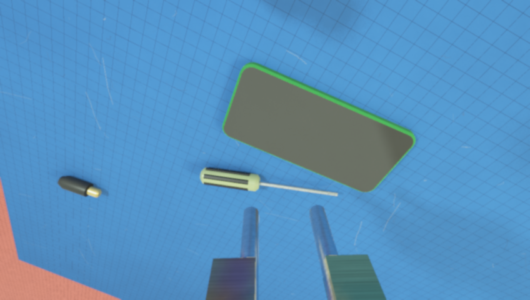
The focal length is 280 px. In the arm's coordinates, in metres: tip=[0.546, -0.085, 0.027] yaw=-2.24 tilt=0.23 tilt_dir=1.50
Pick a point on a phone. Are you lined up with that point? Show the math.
Phone: at (314, 129)
Spot straight below the gripper: (299, 118)
Gap right in the picture ≈ 0.014 m
Gap up in the picture ≈ -0.009 m
Picture right, in the arm's axes = (cos(yaw), sin(yaw)) = (cos(-2.24), sin(-2.24)) = (-0.620, -0.784)
Picture up, in the arm's axes = (-sin(yaw), cos(yaw)) = (0.784, -0.620)
Move = gap right × picture right + gap up × picture up = 0.014 × (-0.620, -0.784) + (-0.009) × (0.784, -0.620) = (-0.016, -0.005) m
Target = tip + move = (0.546, -0.085) + (-0.016, -0.005) = (0.530, -0.090) m
Distance to move = √((-0.016)² + (-0.005)²) = 0.017 m
Lined up (within 0.02 m)? 0.017 < 0.02, so yes
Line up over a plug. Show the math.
Plug: at (79, 186)
Spot straight below the gripper: (299, 118)
Gap right in the picture ≈ -0.262 m
Gap up in the picture ≈ -0.110 m
Picture right, in the arm's axes = (cos(yaw), sin(yaw)) = (cos(-2.24), sin(-2.24)) = (-0.620, -0.784)
Picture up, in the arm's axes = (-sin(yaw), cos(yaw)) = (0.784, -0.620)
Move = gap right × picture right + gap up × picture up = -0.262 × (-0.620, -0.784) + (-0.110) × (0.784, -0.620) = (0.076, 0.274) m
Target = tip + move = (0.546, -0.085) + (0.076, 0.274) = (0.622, 0.189) m
Distance to move = √(0.076² + 0.274²) = 0.284 m
Lined up already (within 0.02 m)? 0.284 ≥ 0.02, so no
